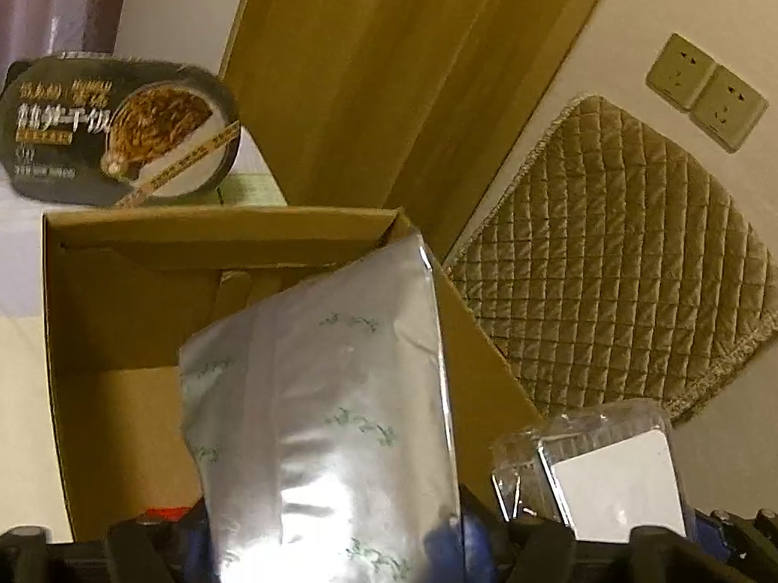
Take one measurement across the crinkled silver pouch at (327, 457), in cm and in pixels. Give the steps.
True size ≈ 5.8 cm
Endpoints: (200, 480), (453, 435)
Apparent size = √((453 − 200)² + (480 − 435)²) = 257 px
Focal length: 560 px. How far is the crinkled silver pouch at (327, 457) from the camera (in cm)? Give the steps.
Distance = focal length × true size ÷ apparent size = 560 × 5.8 ÷ 257 = 12.6 cm
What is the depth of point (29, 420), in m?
0.306
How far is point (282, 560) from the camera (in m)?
0.109
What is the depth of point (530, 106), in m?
0.791
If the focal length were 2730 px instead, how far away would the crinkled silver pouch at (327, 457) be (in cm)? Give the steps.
Distance = focal length × true size ÷ apparent size = 2730 × 5.8 ÷ 257 = 61.6 cm
